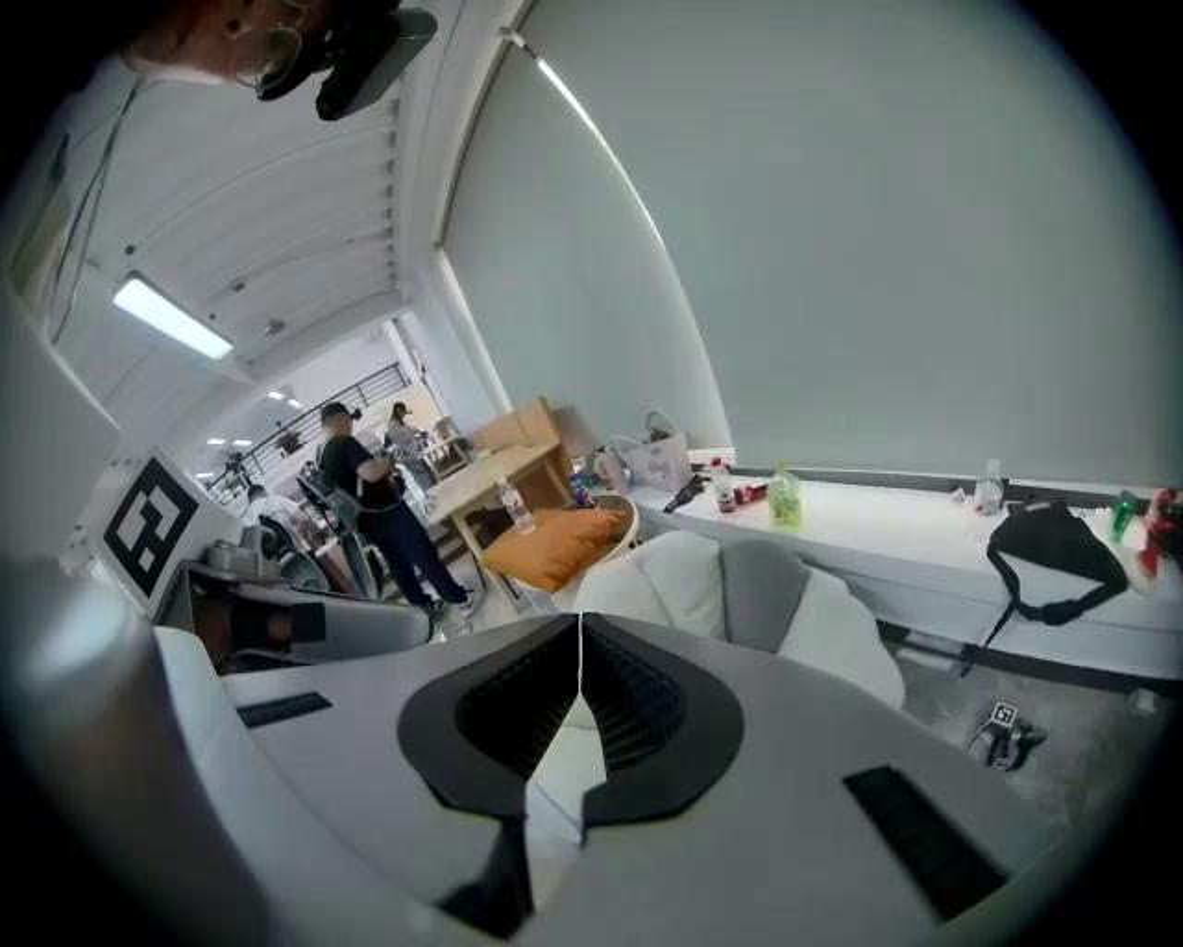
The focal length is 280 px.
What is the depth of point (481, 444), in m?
2.713
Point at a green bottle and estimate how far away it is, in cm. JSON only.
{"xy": [782, 489], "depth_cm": 70.1}
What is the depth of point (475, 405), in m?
2.498
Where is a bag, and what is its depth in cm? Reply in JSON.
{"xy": [658, 465], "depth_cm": 120.5}
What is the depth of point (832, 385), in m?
0.596
